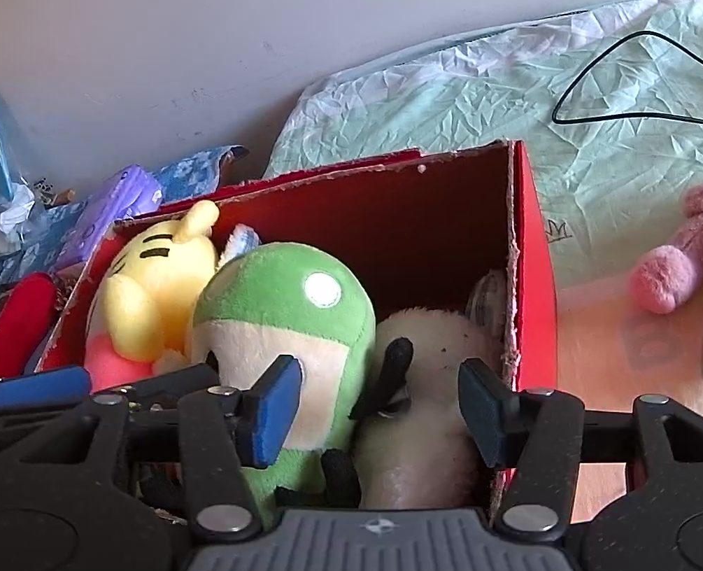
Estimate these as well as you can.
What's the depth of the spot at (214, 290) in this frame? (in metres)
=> 0.209 m
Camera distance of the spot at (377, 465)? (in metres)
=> 0.192 m
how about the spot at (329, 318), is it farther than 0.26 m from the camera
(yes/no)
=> no
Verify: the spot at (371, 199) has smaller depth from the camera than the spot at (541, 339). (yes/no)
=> no
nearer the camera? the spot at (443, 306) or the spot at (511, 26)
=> the spot at (443, 306)
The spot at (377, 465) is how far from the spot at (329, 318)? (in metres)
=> 0.060 m
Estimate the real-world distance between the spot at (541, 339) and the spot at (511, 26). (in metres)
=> 0.442 m
